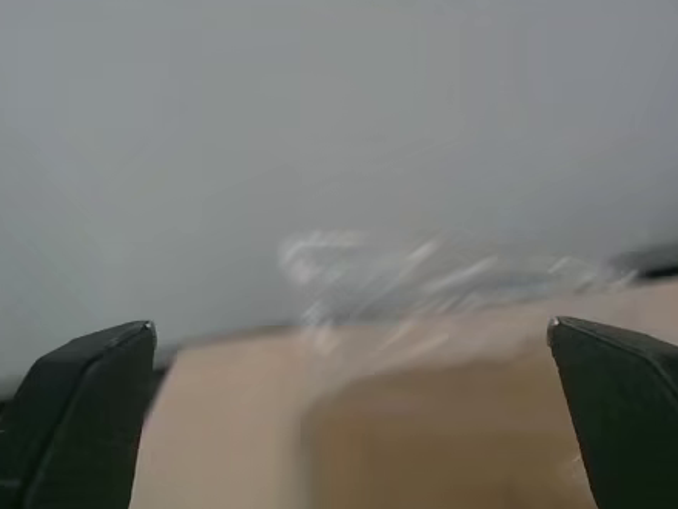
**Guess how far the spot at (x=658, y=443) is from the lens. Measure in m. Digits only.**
0.072

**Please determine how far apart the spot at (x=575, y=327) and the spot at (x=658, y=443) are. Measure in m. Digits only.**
0.027

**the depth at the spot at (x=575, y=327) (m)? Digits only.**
0.096

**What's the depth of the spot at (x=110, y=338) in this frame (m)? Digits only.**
0.082

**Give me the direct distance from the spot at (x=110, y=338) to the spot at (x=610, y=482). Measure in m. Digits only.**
0.072

